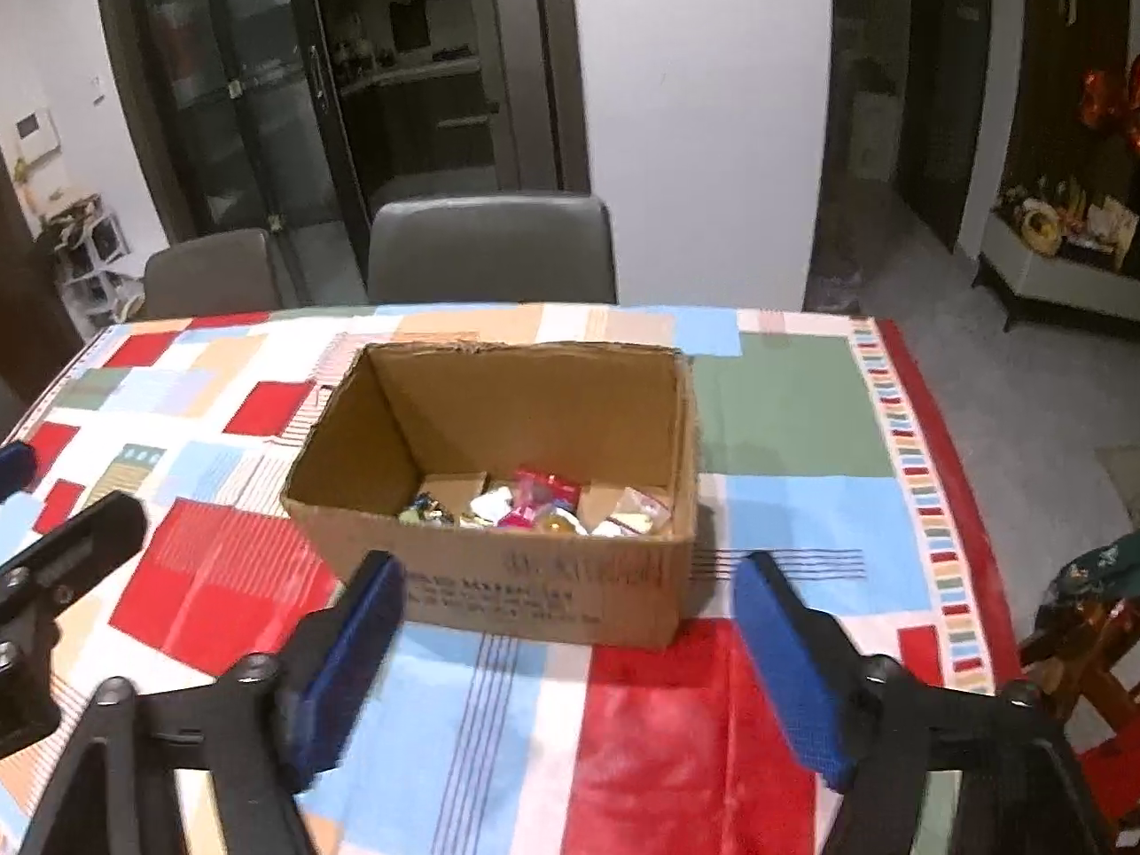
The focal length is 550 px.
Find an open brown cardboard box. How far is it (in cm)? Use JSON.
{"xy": [526, 595], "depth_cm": 30.2}
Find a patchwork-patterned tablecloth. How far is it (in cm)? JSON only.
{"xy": [224, 595], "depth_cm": 39.6}
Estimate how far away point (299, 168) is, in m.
1.49
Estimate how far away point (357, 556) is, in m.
0.30
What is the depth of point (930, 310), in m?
1.83
